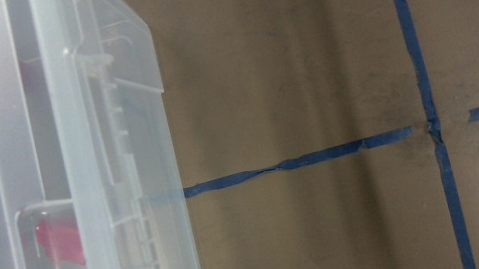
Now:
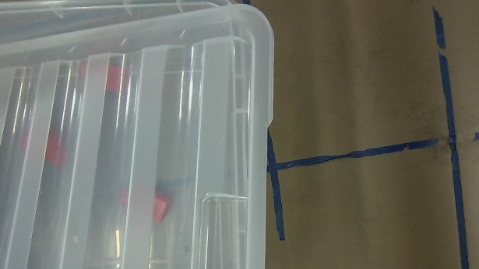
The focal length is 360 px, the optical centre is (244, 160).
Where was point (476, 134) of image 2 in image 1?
[471, 112]
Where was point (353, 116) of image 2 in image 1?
[274, 109]
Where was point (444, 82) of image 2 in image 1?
[408, 38]
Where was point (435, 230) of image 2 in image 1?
[425, 267]
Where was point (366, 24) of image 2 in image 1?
out of view
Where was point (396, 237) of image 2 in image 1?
out of view
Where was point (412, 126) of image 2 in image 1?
[366, 112]
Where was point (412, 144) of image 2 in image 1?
[370, 141]
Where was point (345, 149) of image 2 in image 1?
[270, 159]
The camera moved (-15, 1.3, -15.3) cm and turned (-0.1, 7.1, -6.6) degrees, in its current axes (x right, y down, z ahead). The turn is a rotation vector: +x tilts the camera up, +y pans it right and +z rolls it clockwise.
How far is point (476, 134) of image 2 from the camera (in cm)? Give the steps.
Same point in image 1: (471, 112)
Lens distortion: small
Without the rotation = (471, 112) rotated by (0.1, -7.1, 6.6) degrees = (417, 137)
Parallax in x = 417 - 476 = -59 px
Pixels from centre = 417 - 244 = 173 px
Depth = (focal length × move right - pixels from centre × move ahead) / parallax = (360 × (-15) - 173 × (-15.3)) / (-59) = (-5400 - (-2646.9)) / (-59) = -2753.1 / (-59) = 46.7 cm
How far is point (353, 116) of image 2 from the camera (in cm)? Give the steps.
Same point in image 1: (274, 109)
Lens distortion: small
Without the rotation = (274, 109) rotated by (0.1, -7.1, 6.6) degrees = (235, 110)
Parallax in x = 235 - 353 = -118 px
Pixels from centre = 235 - 244 = -9 px
Depth = (focal length × move right - pixels from centre × move ahead) / parallax = (360 × (-15) - (-9) × (-15.3)) / (-118) = (-5400 - 137.7) / (-118) = -5537.7 / (-118) = 46.9 cm
